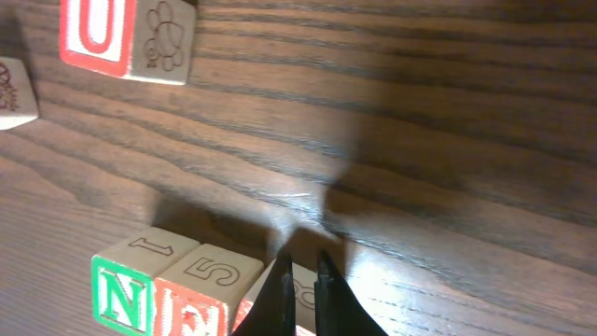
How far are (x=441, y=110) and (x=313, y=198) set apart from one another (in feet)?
0.174

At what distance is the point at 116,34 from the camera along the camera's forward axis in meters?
0.094

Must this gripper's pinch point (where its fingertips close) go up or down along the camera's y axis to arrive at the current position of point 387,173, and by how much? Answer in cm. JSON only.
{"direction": "up", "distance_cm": 3.3}

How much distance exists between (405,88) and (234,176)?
0.072 metres

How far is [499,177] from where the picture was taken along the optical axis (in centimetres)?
9.4

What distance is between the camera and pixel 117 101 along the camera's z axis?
5.36 inches

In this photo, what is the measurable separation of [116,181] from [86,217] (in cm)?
3.1

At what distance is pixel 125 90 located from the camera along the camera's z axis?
13.4 centimetres

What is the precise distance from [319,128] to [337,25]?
3.5 centimetres

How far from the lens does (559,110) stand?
0.285ft

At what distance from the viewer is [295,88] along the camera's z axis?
4.32 inches

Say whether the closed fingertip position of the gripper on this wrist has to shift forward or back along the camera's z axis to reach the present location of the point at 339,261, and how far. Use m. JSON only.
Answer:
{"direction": "forward", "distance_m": 0.021}

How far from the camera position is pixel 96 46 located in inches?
3.82

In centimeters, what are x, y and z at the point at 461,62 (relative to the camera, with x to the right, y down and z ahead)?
(5.1, -3.2, 9.2)

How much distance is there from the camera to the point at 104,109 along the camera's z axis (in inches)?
5.49

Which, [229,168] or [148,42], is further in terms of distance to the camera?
[229,168]

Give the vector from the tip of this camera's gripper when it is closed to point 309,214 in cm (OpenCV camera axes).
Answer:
(0.5, -1.6, 2.2)

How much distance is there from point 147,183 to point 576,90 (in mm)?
160

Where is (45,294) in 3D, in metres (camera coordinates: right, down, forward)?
(-0.149, 0.076, 0.178)

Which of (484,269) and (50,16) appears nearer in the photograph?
(484,269)

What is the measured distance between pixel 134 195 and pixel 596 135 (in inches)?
6.81

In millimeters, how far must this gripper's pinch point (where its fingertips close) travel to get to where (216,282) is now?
31

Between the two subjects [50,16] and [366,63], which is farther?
[50,16]

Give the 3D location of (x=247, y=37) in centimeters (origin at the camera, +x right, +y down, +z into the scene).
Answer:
(-1.8, -4.8, 11.2)

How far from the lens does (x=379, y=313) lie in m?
0.115
